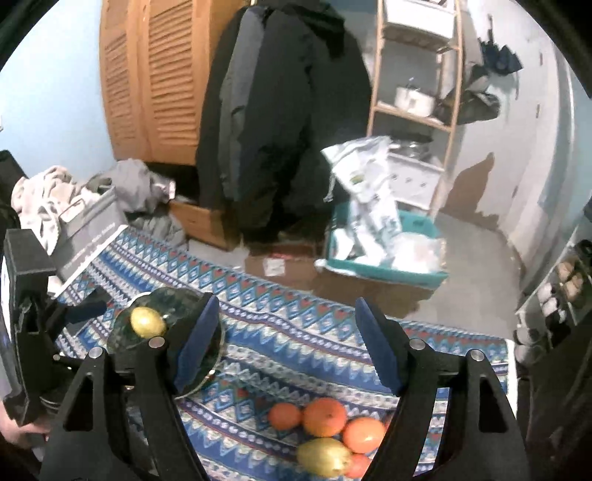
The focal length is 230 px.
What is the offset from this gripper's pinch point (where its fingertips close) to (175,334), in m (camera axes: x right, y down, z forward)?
(-0.044, 0.001, -0.053)

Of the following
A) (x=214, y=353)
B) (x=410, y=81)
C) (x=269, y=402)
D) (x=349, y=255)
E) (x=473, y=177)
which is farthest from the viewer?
(x=473, y=177)

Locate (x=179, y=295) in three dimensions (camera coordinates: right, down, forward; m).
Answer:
(-0.212, 0.111, 0.409)

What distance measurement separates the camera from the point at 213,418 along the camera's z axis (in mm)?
249

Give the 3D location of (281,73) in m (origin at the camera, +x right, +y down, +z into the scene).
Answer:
(-0.013, -0.420, 0.468)

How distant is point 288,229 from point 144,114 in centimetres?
83.1

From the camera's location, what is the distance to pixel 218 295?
0.45 meters

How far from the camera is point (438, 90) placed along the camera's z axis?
2.149 feet

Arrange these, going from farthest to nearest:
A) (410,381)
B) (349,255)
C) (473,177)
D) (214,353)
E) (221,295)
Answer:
(473,177), (349,255), (221,295), (214,353), (410,381)

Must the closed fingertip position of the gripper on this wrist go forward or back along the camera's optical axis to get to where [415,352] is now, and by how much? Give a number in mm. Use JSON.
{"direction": "back", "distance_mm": 68}

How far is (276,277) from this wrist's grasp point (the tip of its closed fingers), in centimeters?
73.2

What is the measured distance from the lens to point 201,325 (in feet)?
0.29

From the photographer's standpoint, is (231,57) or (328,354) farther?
(231,57)

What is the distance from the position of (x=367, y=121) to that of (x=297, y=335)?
2.235ft

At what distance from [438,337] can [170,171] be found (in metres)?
1.22

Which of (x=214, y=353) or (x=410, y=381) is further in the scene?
(x=214, y=353)

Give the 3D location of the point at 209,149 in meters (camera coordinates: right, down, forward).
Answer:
(-0.242, -0.282, 0.648)

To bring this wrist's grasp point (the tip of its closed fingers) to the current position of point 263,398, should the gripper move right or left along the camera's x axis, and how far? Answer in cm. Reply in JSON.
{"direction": "left", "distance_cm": 3.7}

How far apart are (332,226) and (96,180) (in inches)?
34.35

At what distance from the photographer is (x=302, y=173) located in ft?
2.22

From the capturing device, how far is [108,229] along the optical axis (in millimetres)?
563

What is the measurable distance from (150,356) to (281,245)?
847 millimetres

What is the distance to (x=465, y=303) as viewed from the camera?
832 mm

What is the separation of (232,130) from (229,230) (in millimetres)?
506

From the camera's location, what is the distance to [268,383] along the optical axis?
312 millimetres

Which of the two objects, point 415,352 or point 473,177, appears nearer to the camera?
point 415,352

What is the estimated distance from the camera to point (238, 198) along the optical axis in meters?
0.67
